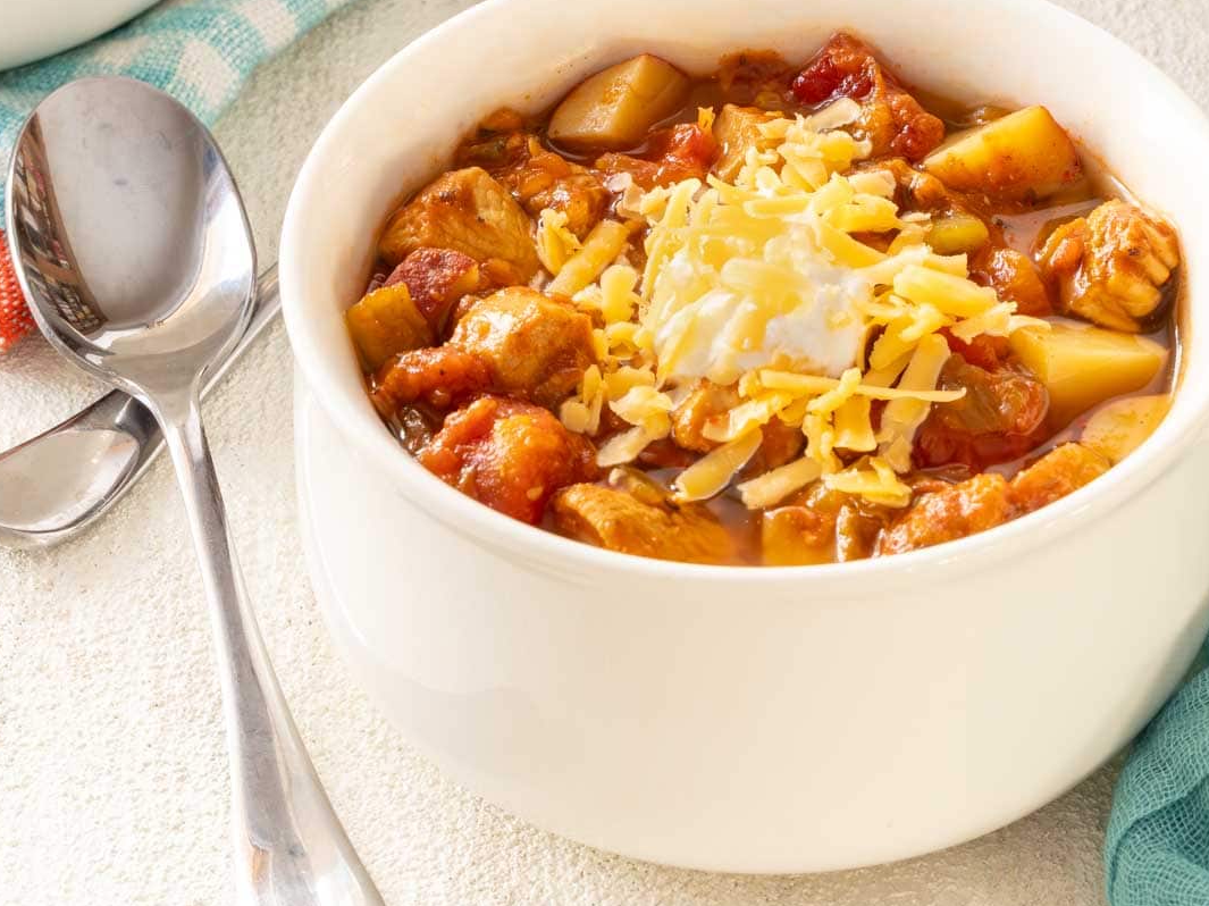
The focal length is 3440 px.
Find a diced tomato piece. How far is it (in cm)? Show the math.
Pixel: (982, 417)
Opposite edges: (914, 451), (1046, 387)
Size in pixels = √((1046 - 914)² + (451 - 387)²) = 147 px
Actual size ≈ 1.9 cm
Depth = focal length · actual size / size in pixels = 3440 · 1.9 / 147 = 44.5 cm
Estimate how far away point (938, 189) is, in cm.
48.8
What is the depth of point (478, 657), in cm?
43.7
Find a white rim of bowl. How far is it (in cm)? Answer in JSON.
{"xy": [682, 571], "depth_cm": 41.4}
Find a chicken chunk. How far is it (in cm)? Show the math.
Pixel: (991, 498)
Opposite edges: (880, 539), (1105, 455)
Size in pixels = √((1105 - 880)² + (539 - 455)²) = 240 px
Actual size ≈ 3.1 cm
Depth = focal length · actual size / size in pixels = 3440 · 3.1 / 240 = 44.4 cm
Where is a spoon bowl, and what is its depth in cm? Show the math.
Pixel: (129, 233)
Opposite edges: (82, 80), (177, 389)
Size in pixels = √((177 - 82)² + (389 - 80)²) = 323 px
Actual size ≈ 5.1 cm
Depth = focal length · actual size / size in pixels = 3440 · 5.1 / 323 = 54.3 cm
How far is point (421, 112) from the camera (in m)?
0.496
